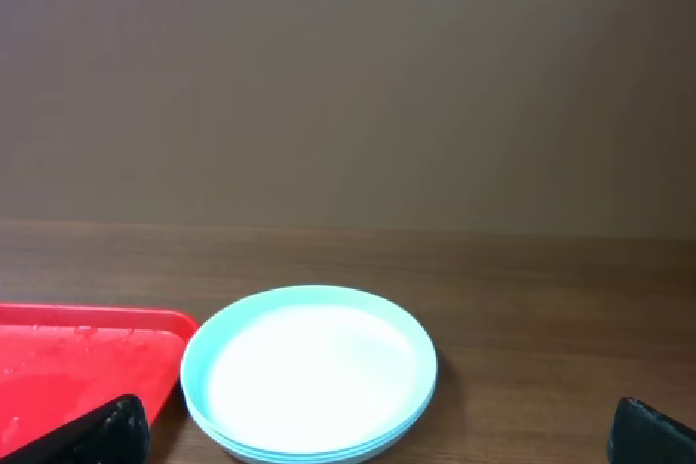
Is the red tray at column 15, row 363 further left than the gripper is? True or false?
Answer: True
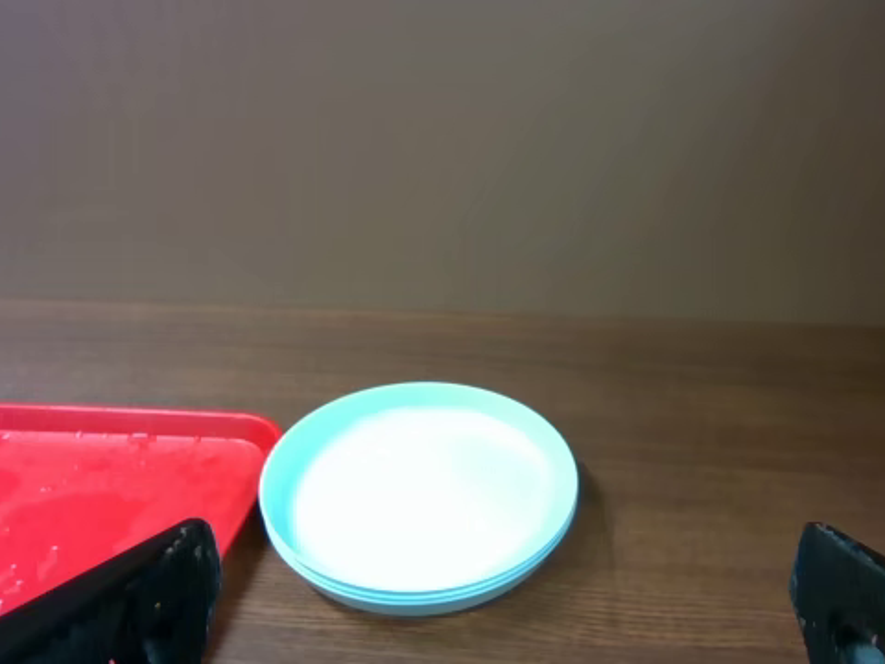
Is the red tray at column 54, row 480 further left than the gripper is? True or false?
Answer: True
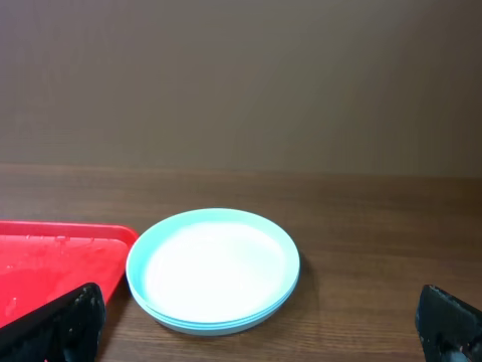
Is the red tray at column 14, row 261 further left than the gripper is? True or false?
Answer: True
